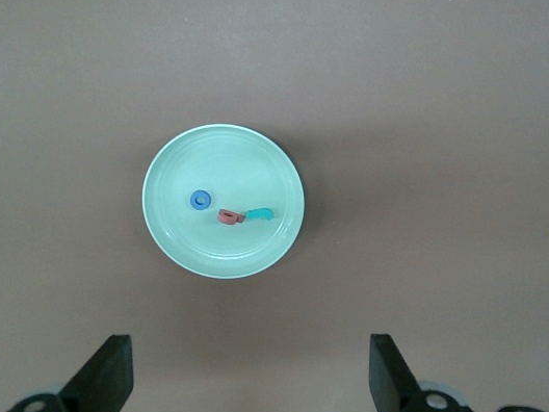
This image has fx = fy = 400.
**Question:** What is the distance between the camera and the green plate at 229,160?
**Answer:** 0.501 metres

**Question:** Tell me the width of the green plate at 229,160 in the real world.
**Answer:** 0.198 metres

